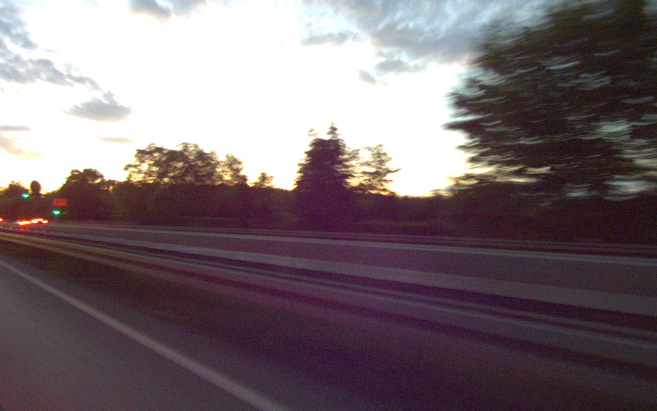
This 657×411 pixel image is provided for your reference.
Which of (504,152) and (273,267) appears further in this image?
(504,152)

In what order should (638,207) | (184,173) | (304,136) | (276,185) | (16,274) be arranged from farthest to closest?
(276,185) > (184,173) > (304,136) > (638,207) > (16,274)

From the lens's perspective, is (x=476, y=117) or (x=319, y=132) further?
(x=319, y=132)

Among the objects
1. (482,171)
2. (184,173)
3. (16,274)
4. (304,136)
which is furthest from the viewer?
(184,173)

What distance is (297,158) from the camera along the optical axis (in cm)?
4481

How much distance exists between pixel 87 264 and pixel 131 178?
55.1 meters

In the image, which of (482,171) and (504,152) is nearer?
(504,152)

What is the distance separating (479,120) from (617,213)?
706 cm

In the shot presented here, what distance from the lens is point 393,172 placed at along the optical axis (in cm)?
4828

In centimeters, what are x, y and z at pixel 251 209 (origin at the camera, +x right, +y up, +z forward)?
(-872, -36, 4610)

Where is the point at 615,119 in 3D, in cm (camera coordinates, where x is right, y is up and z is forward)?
(1197, 350, 1742)

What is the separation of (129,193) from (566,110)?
57.7m

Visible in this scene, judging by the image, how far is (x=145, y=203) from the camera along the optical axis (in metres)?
53.6

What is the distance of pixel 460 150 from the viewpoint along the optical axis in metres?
23.6

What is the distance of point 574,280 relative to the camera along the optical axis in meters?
2.62

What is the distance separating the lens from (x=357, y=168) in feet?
153

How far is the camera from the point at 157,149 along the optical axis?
61.8 meters

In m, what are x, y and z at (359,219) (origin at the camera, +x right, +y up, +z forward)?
(2.90, -1.24, 38.01)

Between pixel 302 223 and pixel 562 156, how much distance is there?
81.6 feet

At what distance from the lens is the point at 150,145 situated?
63116mm

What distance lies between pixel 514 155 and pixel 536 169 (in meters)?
4.68

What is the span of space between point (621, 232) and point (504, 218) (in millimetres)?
4933

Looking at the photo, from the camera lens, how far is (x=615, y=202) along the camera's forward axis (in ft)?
60.1
